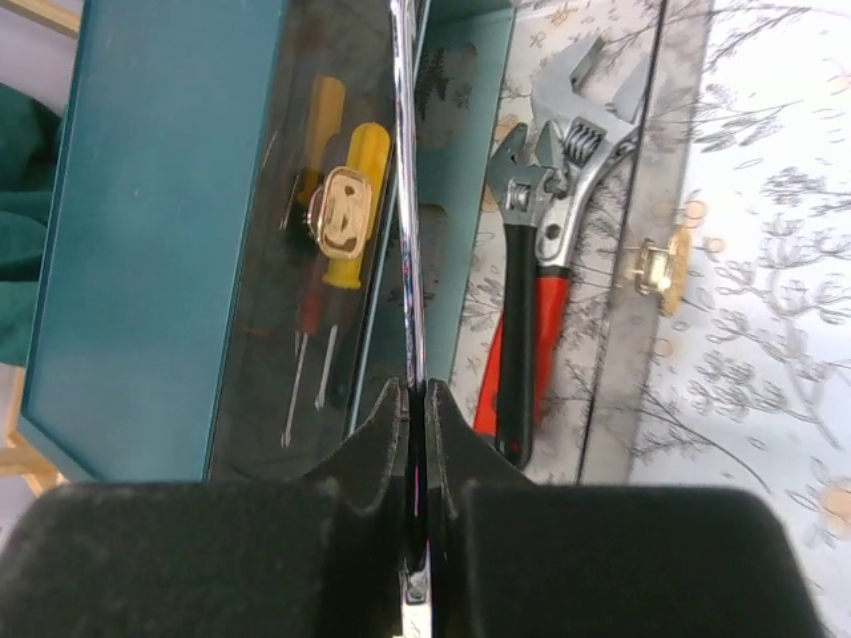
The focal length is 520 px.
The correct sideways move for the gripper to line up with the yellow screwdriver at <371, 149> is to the left.
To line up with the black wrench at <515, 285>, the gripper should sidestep right.
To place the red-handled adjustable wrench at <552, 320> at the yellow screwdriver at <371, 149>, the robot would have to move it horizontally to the left in the image.
